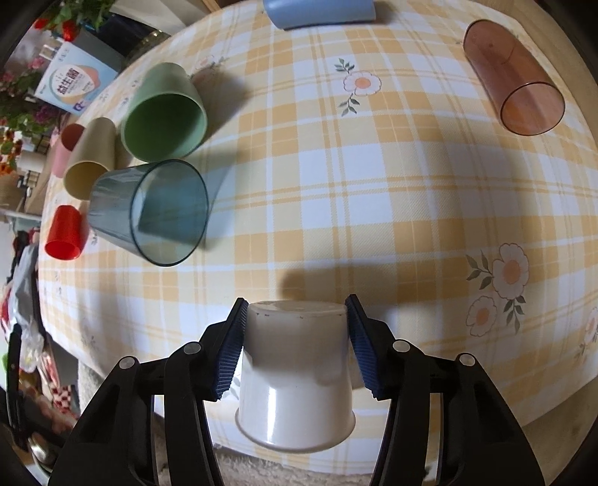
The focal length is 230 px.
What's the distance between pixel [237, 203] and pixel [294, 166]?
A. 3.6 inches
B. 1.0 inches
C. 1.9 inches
C
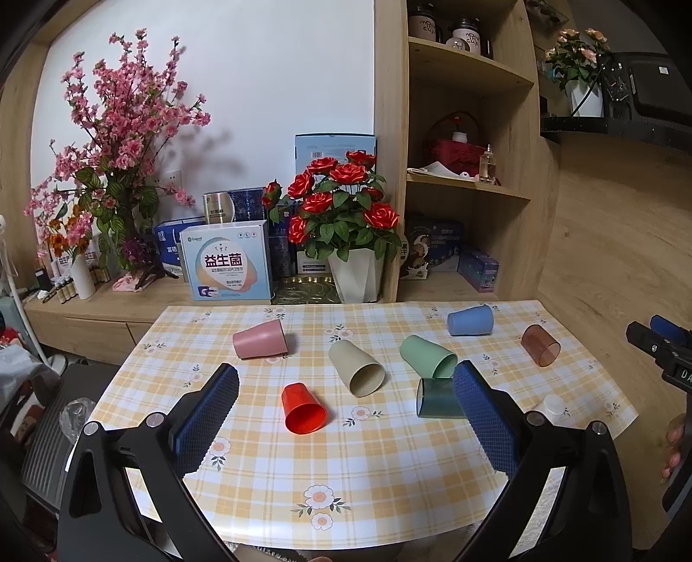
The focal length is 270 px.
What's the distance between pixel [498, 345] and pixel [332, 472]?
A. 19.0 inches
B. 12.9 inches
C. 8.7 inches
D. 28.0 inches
A
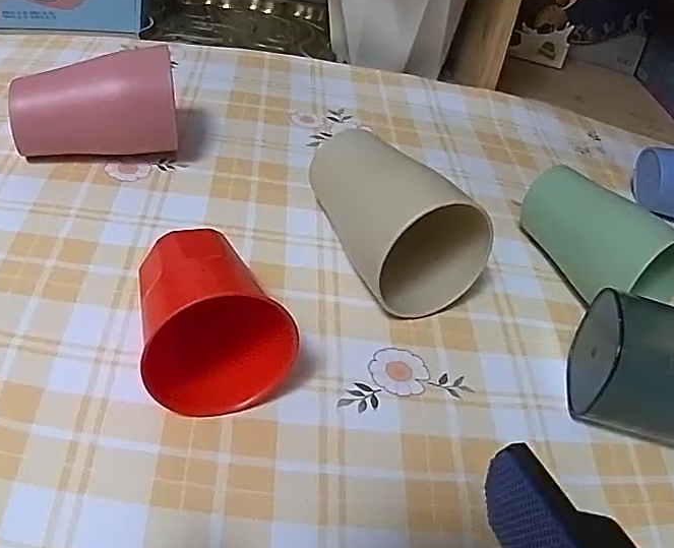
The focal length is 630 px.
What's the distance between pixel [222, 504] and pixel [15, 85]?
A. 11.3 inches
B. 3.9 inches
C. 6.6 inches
A
